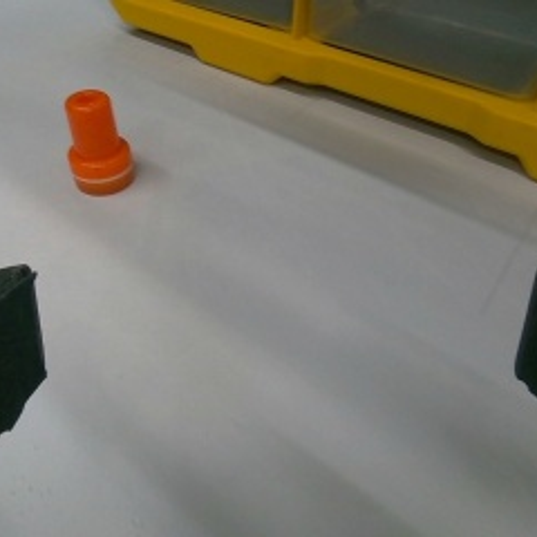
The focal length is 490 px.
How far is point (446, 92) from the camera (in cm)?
21.2
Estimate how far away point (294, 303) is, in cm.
16.4
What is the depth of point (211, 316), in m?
0.160
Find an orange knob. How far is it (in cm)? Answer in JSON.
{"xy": [99, 151], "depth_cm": 19.4}
